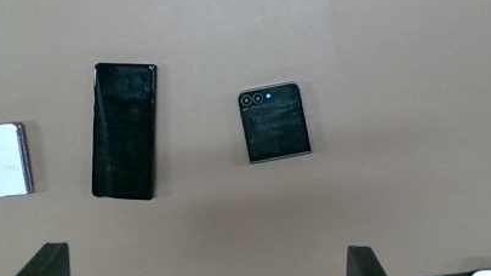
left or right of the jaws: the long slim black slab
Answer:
left
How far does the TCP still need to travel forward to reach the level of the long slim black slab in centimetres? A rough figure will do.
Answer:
roughly 38 centimetres
